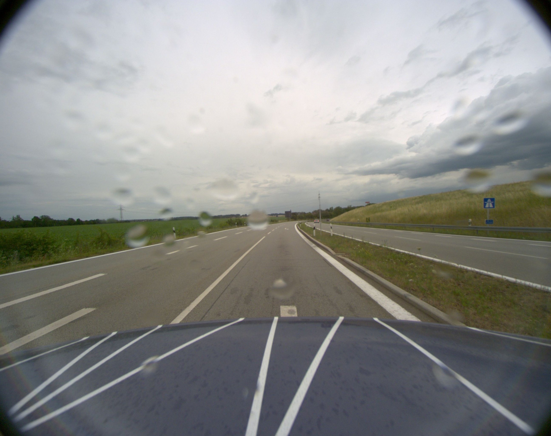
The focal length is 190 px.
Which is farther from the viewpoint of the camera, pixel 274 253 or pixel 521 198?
pixel 521 198

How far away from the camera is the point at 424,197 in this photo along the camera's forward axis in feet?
147

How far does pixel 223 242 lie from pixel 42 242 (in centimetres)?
936

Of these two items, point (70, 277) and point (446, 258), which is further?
point (446, 258)

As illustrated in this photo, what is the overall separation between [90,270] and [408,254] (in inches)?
481

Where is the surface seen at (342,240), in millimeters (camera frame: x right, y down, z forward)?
(4393, 1356, 12860)

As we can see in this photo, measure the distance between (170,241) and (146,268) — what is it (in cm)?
979

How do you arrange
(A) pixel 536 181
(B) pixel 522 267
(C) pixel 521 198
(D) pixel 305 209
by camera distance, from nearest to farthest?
(B) pixel 522 267 → (D) pixel 305 209 → (C) pixel 521 198 → (A) pixel 536 181

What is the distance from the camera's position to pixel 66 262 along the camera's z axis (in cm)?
844

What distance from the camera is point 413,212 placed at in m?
31.7

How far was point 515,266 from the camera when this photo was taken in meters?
6.05

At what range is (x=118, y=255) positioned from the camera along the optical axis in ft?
33.3

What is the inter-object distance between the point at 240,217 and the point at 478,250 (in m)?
41.9

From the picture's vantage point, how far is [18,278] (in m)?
6.38

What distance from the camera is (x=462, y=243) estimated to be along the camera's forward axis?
1148 cm

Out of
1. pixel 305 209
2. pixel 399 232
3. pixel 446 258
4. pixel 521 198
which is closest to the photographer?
pixel 446 258

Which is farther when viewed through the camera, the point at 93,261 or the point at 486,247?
the point at 486,247

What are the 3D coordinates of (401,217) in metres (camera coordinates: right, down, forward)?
(20.09, -0.41, 31.14)

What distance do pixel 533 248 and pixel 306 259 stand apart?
11133 mm

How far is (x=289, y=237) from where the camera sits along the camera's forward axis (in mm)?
16551

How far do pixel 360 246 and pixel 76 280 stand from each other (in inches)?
443

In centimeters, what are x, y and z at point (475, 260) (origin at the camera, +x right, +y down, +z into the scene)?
(702, 144, 684)

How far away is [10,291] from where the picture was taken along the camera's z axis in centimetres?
497
